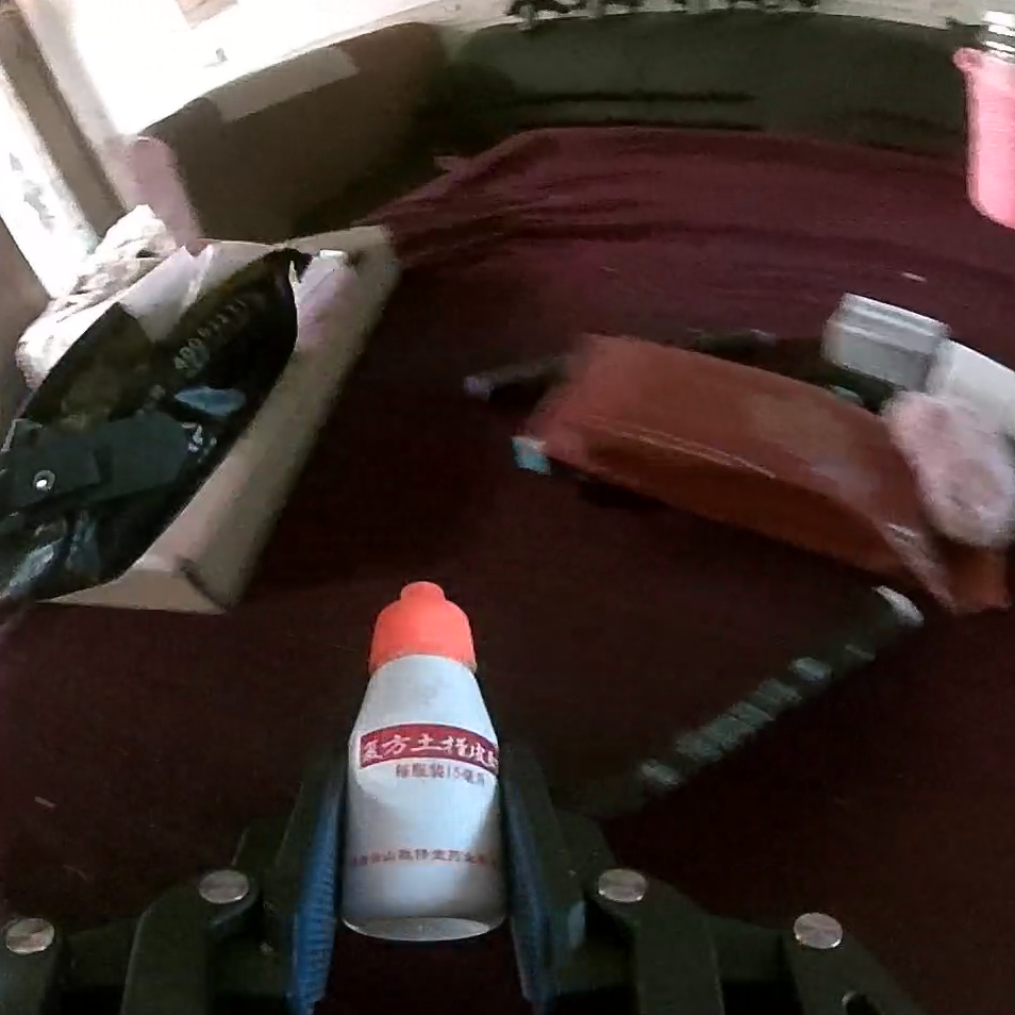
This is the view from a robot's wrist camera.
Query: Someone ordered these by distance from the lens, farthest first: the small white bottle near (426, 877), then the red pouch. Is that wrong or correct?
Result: Wrong
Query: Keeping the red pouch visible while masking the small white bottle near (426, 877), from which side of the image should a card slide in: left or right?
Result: Left
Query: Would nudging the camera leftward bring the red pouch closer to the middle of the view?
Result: No
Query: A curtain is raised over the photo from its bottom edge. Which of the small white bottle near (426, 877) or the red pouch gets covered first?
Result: The small white bottle
